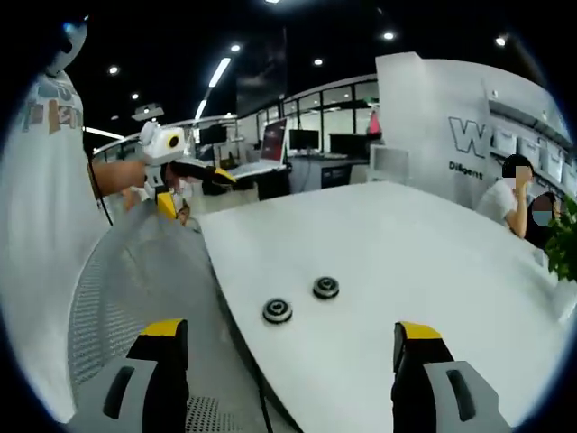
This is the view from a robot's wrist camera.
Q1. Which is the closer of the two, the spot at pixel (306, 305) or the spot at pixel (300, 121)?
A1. I'd say the spot at pixel (306, 305).

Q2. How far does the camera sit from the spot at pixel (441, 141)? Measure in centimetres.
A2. Close to 165.1 centimeters.

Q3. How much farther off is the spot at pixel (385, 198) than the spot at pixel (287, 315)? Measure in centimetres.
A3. 56.6 centimeters.

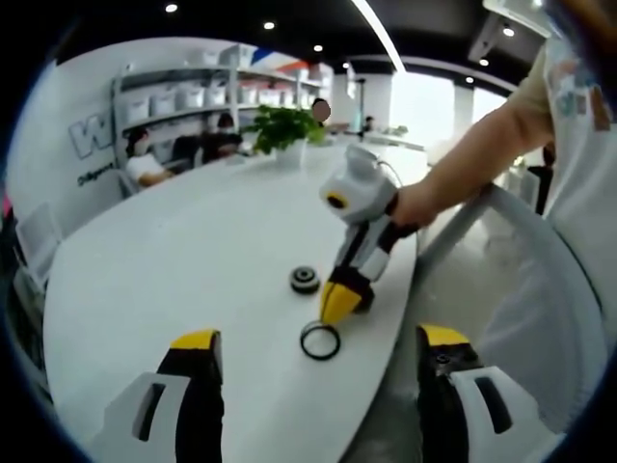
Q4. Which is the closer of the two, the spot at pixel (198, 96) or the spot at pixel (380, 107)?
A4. I'd say the spot at pixel (198, 96).

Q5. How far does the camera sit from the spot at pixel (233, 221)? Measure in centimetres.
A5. Close to 46.3 centimeters.

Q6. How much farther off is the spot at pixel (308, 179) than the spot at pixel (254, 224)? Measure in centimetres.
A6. 27.7 centimeters.

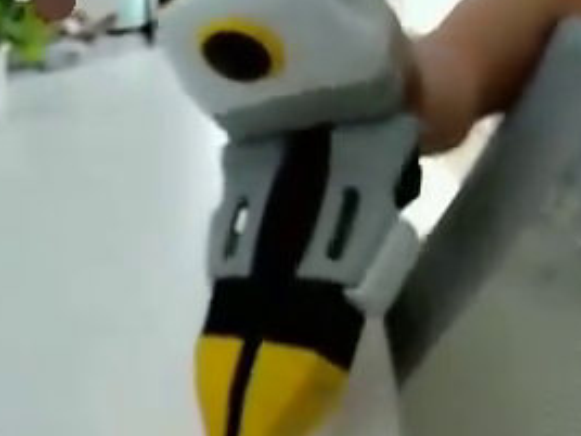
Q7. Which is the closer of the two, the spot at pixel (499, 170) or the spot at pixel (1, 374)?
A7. I'd say the spot at pixel (1, 374).

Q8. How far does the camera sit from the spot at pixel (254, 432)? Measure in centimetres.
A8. Close to 13.2 centimeters.

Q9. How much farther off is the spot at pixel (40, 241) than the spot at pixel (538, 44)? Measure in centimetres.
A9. 6.4 centimeters.

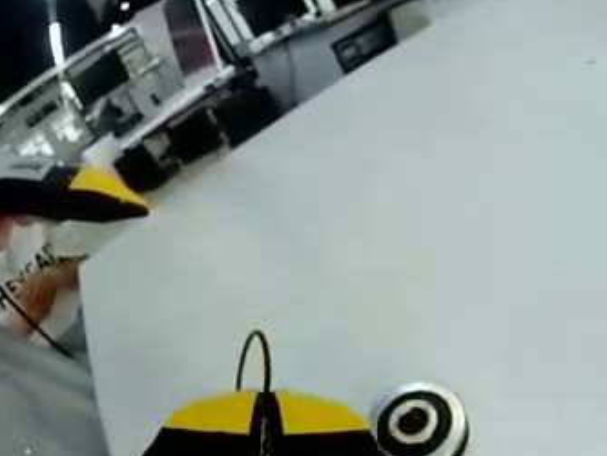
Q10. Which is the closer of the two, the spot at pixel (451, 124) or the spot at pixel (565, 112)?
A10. I'd say the spot at pixel (565, 112).

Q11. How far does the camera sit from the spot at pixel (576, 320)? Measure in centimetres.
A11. Close to 15.1 centimeters.

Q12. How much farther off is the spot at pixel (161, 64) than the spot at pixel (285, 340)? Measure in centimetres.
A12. 337.3 centimeters.

